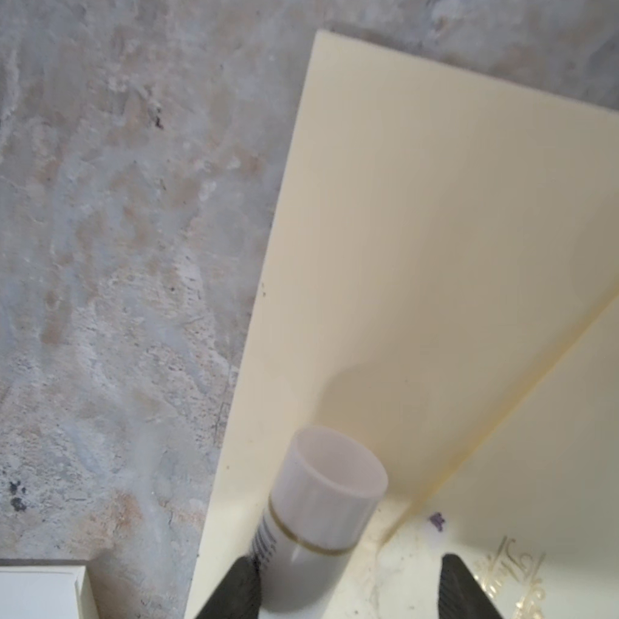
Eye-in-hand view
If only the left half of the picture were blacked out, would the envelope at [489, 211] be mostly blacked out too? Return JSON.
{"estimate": "no"}
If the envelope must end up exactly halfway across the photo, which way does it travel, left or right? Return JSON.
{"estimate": "left"}
